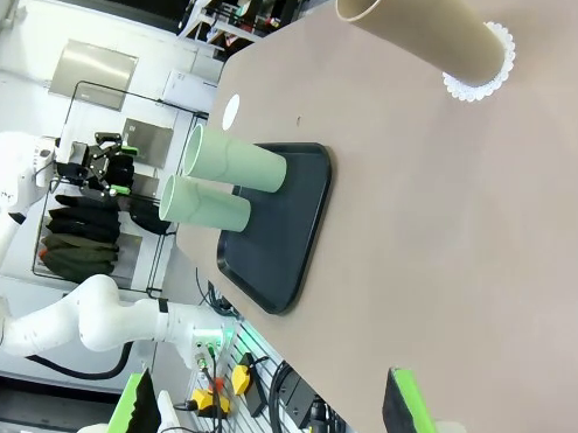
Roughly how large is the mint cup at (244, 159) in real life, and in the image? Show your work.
Physical size ≈ 17.1 cm
Edge pixels: (185, 148), (285, 168)
Apparent size = √((285 - 185)² + (168 - 148)²) = 102 px
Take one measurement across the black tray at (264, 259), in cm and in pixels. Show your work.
Physical size ≈ 26.3 cm
Edge pixels: (250, 296), (294, 144)
Apparent size = √((294 - 250)² + (296 - 144)²) = 158 px
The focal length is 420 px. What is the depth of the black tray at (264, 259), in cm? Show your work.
Distance = focal length × physical size / apparent size = 420 × 26.3 / 158 = 69.9 cm
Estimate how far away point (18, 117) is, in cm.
365.9
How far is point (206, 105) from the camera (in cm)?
422.3
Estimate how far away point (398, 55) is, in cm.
48.2
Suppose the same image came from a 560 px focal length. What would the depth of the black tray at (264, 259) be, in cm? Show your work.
Distance = focal length × physical size / apparent size = 560 × 26.3 / 158 = 93.2 cm
